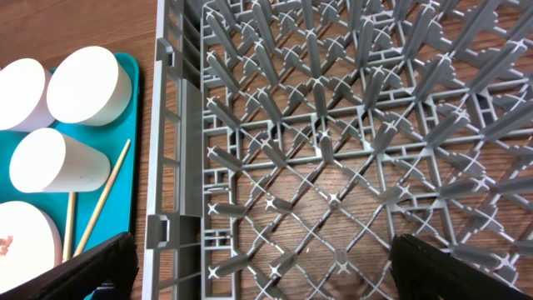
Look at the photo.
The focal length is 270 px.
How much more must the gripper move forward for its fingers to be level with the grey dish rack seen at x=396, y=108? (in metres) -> 0.225m
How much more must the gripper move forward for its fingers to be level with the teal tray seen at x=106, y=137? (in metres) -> 0.300m
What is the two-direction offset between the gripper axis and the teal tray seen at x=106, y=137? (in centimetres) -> left by 23.9cm, down by 8.2cm
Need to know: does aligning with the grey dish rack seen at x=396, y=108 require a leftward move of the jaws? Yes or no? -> no
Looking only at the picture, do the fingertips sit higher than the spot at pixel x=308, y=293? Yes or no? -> yes
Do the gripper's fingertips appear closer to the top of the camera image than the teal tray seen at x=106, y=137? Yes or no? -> no
